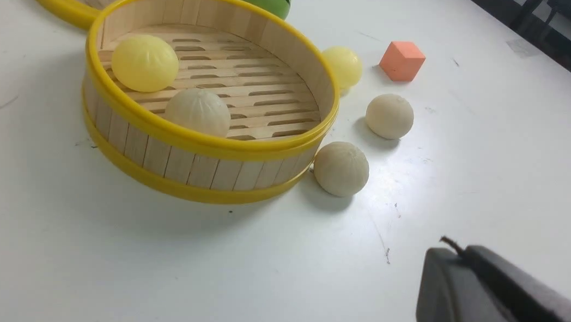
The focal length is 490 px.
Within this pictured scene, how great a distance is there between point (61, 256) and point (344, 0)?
57.9 centimetres

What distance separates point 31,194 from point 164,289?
0.12 metres

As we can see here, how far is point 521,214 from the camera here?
0.53m

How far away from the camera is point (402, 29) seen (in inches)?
29.48

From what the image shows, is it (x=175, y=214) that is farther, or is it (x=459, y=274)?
(x=175, y=214)

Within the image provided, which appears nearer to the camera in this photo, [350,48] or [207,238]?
[207,238]

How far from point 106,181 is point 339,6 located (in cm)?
48.3

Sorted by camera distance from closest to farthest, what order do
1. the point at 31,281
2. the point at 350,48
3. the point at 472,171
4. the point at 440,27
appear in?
1. the point at 31,281
2. the point at 472,171
3. the point at 350,48
4. the point at 440,27

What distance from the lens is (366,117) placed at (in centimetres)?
53.6

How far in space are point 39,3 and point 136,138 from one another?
0.800 feet

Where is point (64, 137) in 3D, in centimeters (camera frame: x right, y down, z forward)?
(-17.8, -1.9, 39.0)

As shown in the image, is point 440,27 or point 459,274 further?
point 440,27

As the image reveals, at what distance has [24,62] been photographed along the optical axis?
433mm

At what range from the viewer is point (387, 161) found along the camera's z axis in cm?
51.1

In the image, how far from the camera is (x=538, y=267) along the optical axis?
475 mm

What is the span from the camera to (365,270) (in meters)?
0.40

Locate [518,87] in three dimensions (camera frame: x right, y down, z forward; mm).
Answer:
(341, -108, 740)

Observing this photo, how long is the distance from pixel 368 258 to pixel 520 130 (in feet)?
1.17

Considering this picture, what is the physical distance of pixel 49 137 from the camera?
0.39 meters

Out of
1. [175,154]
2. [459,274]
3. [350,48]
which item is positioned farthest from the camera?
[350,48]

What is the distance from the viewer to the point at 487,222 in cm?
49.8

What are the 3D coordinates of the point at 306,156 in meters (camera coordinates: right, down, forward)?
(0.018, -0.004, 0.414)
